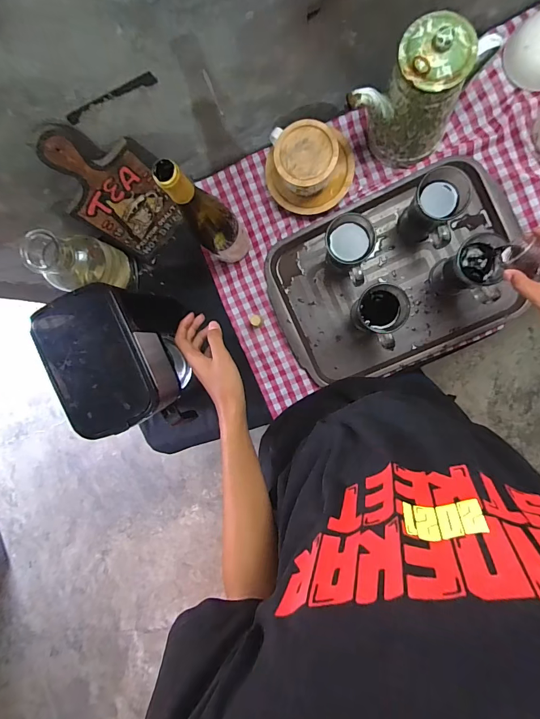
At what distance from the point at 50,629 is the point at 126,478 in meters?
0.730

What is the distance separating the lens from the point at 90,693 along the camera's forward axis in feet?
5.291

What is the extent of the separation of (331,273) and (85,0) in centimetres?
48.9

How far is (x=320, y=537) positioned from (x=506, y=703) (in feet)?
0.456

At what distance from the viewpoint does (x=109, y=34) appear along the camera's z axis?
1.299 ft

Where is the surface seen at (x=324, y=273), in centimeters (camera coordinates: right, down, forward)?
(10.3, -16.4, 70.5)

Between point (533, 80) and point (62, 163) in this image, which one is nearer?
point (62, 163)

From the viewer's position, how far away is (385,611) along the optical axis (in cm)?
21.1

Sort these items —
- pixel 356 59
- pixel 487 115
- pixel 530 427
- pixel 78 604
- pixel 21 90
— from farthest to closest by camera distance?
pixel 78 604 → pixel 530 427 → pixel 487 115 → pixel 356 59 → pixel 21 90

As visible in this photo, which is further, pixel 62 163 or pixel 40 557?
pixel 40 557

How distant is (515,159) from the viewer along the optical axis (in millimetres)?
630

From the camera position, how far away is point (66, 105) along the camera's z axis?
459 mm

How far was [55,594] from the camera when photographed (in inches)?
62.75

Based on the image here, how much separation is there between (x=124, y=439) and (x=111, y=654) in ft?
2.994

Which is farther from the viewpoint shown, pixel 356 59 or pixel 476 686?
pixel 356 59

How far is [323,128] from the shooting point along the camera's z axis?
586mm

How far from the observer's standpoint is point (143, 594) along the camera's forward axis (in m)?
1.584

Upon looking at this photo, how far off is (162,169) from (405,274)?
47.1cm

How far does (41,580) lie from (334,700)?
6.267ft

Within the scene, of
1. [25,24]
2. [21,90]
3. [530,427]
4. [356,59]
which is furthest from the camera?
[530,427]

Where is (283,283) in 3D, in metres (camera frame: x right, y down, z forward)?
(0.026, -0.147, 0.714)

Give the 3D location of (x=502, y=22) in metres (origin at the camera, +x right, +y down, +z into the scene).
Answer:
(0.385, -0.557, 0.614)

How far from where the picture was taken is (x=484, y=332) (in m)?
0.674
